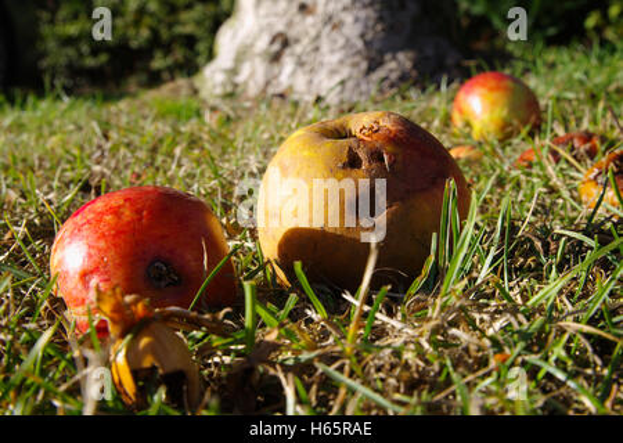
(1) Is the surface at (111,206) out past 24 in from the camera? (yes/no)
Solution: No
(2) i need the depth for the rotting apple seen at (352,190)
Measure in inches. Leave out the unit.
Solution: 12.6
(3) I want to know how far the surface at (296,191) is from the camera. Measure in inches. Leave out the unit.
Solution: 12.8
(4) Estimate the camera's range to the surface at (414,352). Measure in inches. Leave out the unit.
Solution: 11.4
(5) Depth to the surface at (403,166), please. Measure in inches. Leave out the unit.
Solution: 12.8
